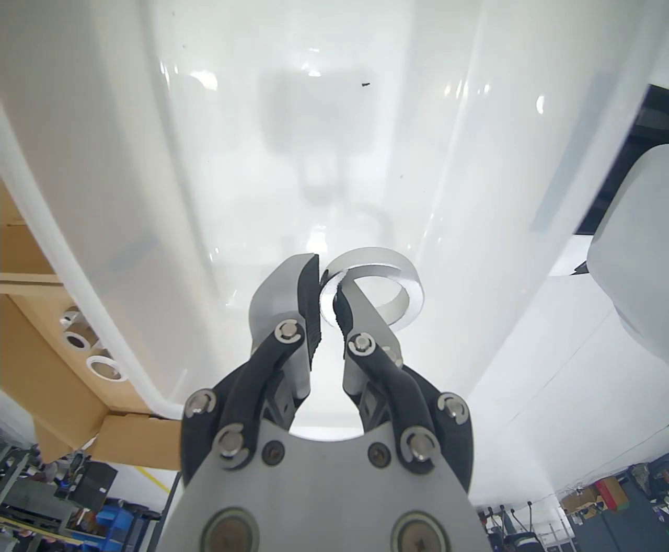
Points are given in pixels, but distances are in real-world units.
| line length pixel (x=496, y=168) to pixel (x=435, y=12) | 3.8 inches |
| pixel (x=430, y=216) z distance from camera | 7.1 inches |
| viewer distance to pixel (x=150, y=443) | 13.4 inches |
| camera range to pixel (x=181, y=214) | 7.1 inches |
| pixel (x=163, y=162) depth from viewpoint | 6.3 inches |
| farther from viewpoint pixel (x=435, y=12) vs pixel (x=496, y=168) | Pixel (x=496, y=168) |
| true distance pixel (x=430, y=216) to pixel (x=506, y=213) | 2.2 inches |
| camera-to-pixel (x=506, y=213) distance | 7.0 inches |
